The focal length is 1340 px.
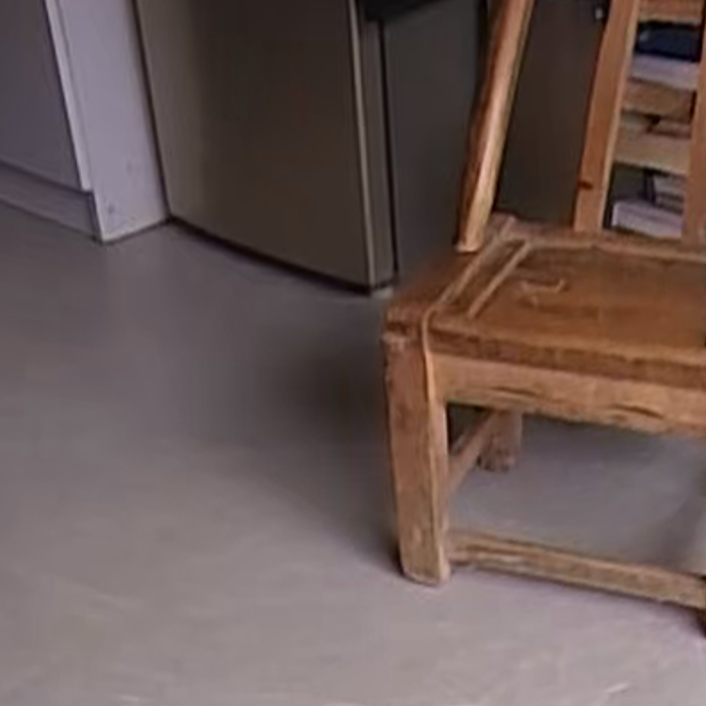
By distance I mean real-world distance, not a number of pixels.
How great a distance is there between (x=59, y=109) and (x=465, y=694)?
1.299 meters

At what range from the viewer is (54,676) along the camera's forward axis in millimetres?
1361

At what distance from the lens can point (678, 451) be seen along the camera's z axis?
1563mm

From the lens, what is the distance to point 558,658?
1.316 metres

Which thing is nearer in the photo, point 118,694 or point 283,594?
point 118,694

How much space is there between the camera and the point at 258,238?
8.481ft

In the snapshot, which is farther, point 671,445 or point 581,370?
point 671,445

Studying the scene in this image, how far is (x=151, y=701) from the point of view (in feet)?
4.349

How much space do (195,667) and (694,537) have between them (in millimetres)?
564

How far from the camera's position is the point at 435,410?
1.347 m

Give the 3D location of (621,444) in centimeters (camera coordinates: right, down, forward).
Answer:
(32.6, 11.0, 161.4)

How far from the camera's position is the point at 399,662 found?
4.436ft

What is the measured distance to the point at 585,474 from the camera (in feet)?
5.349

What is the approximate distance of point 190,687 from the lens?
1.340 meters

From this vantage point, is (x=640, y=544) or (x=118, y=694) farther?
(x=640, y=544)

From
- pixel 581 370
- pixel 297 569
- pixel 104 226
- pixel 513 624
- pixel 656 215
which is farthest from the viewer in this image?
pixel 104 226

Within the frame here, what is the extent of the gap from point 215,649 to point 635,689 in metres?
0.437

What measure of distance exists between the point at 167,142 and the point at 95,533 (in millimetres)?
925

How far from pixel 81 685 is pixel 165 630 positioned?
116 mm

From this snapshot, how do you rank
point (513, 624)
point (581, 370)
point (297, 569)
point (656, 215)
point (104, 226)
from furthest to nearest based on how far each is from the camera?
point (104, 226) → point (656, 215) → point (297, 569) → point (513, 624) → point (581, 370)

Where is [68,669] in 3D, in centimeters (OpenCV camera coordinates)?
(-28.9, 32.2, 137.1)

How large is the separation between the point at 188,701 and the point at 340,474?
0.423 m

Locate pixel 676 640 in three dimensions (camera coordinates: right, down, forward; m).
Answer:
(0.329, 0.292, 1.322)
